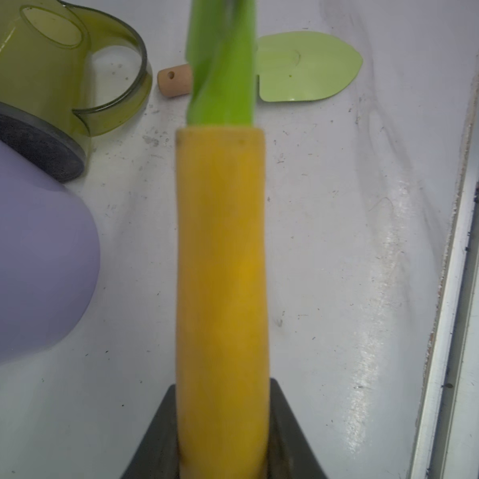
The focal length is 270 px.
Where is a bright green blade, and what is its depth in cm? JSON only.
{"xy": [309, 64], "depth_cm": 24.1}
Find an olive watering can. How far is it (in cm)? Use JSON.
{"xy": [3, 55], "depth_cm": 19.0}
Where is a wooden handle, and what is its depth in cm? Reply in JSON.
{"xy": [173, 78], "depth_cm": 24.8}
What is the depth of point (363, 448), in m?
0.20
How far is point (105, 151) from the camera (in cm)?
27.0
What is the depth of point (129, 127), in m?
0.27
